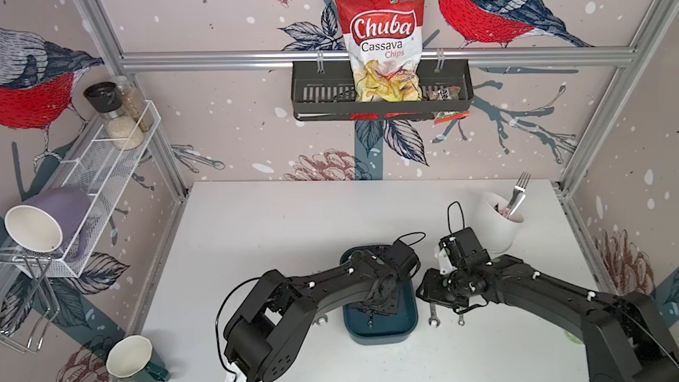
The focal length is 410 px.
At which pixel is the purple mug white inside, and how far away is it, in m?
(61, 208), 0.681 m
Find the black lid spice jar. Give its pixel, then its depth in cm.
(123, 134), 84.6 cm
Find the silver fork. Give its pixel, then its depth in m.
(519, 190), 1.054 m
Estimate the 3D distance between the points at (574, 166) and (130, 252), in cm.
125.4
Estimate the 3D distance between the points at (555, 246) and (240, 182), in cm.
92.9
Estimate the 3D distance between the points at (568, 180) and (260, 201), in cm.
94.0
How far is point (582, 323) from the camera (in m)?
0.491
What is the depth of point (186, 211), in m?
1.203
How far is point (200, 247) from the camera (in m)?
1.110
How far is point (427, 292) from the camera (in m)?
0.832
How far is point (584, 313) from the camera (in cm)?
50.8
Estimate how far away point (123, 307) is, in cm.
100.3
